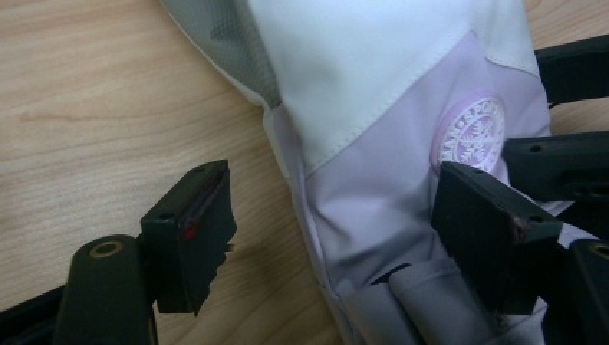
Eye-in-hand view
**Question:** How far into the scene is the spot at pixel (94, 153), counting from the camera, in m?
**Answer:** 0.118 metres, roughly.

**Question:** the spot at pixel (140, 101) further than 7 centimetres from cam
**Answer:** yes

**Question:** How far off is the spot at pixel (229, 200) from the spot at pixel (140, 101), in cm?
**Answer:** roughly 6.8 centimetres

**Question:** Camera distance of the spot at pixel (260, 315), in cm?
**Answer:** That's 11.2 centimetres.

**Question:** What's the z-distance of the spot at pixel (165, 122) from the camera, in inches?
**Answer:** Approximately 5.1 inches.

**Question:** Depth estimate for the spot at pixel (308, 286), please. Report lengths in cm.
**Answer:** Somewhere near 11.8 centimetres.

